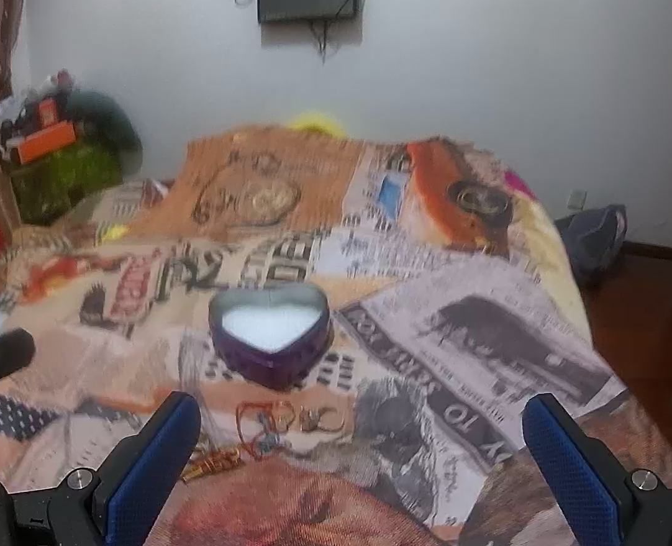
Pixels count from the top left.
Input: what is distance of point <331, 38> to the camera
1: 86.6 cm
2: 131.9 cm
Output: 2: 131.9 cm
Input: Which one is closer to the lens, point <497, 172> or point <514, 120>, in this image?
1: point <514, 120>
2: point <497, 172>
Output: 2: point <497, 172>
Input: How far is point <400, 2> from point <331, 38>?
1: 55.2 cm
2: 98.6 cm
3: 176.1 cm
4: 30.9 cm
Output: 4: 30.9 cm
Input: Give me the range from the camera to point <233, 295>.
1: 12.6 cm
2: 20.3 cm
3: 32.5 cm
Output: 3: 32.5 cm
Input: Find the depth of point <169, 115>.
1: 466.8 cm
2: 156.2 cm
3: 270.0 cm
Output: 2: 156.2 cm
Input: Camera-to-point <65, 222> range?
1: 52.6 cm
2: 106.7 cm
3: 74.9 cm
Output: 2: 106.7 cm
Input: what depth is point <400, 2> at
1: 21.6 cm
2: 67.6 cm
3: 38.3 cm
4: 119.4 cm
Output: 4: 119.4 cm
